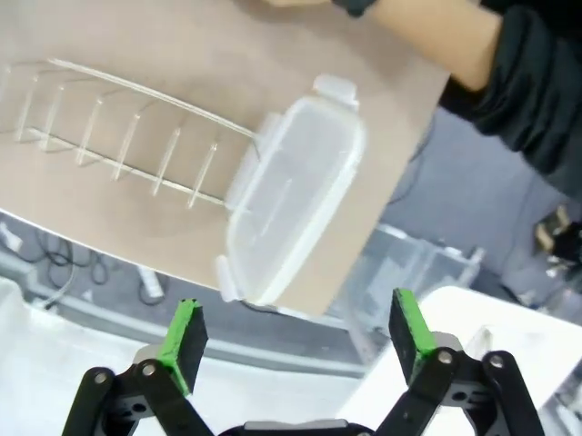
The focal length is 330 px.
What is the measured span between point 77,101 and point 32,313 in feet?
4.519

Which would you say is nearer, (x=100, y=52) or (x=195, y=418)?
(x=195, y=418)

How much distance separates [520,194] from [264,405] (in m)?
1.762

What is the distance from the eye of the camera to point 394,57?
1.169 ft

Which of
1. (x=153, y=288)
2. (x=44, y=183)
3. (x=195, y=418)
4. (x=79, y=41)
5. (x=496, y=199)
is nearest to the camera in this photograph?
(x=195, y=418)

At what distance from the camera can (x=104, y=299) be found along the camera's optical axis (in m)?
1.317

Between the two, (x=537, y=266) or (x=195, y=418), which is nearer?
(x=195, y=418)

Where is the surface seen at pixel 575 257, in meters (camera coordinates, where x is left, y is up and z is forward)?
(-1.733, -0.193, 1.484)

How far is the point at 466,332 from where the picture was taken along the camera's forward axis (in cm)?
60.7

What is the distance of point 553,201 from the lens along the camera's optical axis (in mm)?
1660

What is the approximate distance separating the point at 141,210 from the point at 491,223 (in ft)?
5.823

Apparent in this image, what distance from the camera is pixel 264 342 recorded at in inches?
62.53

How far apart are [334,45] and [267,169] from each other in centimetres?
16.4

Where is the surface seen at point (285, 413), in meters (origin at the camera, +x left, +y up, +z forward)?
(0.027, -0.875, 1.380)

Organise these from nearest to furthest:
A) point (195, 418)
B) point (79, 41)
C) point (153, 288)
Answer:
point (195, 418)
point (79, 41)
point (153, 288)

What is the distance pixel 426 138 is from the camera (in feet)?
4.381

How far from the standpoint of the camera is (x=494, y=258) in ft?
5.602

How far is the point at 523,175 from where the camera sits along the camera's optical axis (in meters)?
1.529

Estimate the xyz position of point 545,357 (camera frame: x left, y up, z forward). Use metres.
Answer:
(-0.845, -0.438, 0.808)

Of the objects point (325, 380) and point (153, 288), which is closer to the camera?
point (153, 288)

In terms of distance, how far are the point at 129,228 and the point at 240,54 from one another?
0.243 meters

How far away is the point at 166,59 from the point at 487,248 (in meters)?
1.872

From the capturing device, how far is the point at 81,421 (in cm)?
6.7
